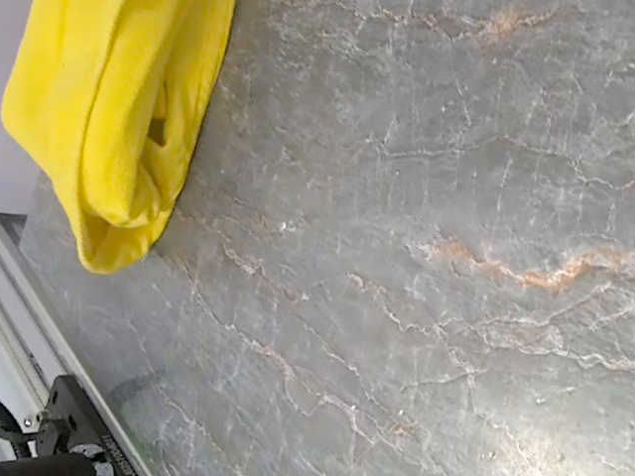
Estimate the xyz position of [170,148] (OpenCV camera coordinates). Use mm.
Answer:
(-83, -50, 471)

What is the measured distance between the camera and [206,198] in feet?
1.52

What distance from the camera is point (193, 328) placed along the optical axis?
0.46 meters

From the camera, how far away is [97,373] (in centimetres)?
54.9

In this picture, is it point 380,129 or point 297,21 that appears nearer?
point 380,129

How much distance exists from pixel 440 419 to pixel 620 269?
0.11 metres

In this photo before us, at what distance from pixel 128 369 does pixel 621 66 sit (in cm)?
39.4

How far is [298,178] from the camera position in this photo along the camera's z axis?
0.40 m

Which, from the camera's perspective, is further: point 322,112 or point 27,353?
point 27,353

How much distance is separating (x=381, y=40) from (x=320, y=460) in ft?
0.68

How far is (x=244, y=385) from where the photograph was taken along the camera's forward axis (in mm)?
417

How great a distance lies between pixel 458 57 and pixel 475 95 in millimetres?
21

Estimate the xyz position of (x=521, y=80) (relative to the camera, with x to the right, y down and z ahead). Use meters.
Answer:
(0.089, -0.064, 0.285)

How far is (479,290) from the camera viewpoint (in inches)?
11.48

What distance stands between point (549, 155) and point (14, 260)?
0.53 meters

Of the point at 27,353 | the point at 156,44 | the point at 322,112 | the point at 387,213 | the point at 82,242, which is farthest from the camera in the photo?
the point at 27,353

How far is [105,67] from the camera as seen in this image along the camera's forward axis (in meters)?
0.43

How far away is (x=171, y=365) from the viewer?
1.565 ft

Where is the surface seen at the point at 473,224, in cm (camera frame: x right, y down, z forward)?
(7.1, -0.6, 29.8)

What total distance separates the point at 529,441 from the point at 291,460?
15.6 centimetres

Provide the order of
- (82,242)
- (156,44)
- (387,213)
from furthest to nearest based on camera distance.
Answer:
(82,242)
(156,44)
(387,213)

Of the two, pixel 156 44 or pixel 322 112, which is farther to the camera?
pixel 156 44

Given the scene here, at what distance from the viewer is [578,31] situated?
0.27 metres
